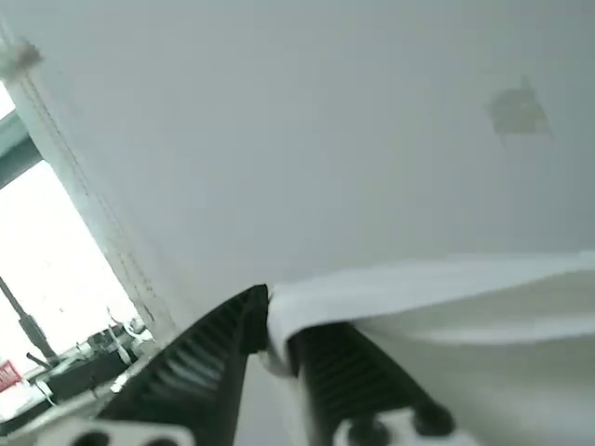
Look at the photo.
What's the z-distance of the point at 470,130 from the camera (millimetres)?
Close to 489 millimetres.

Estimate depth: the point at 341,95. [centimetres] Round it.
The camera is 48 centimetres from the point at 341,95.

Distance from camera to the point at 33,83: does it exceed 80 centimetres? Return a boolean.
false

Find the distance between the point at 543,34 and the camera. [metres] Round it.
I'd say 0.46 metres.

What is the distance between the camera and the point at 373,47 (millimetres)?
468 millimetres, roughly.

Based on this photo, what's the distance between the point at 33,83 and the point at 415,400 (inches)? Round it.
22 inches or so.

